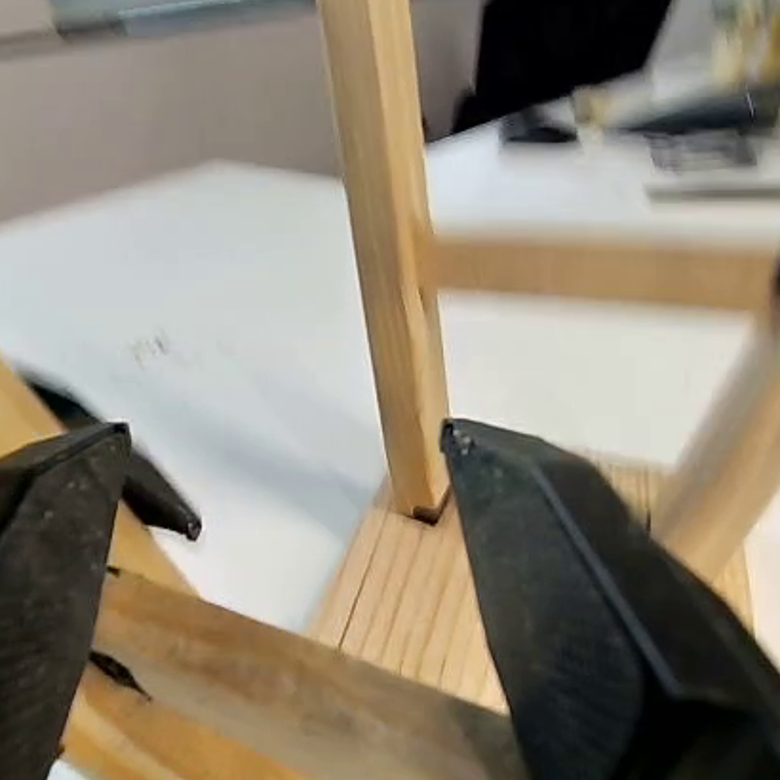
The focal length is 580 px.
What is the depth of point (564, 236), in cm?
16.2
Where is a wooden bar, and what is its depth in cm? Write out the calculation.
Location: (368, 153)
Edge pixels: (353, 226), (428, 214)
Size in the image = sqrt((428 - 353)^2 + (226 - 214)^2) = 76 px
Real size ≈ 2.3 cm
Distance = focal length * real size / size in the image = 580 * 2.3 / 76 = 17.6 cm
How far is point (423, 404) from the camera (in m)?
0.212
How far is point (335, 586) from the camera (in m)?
0.224
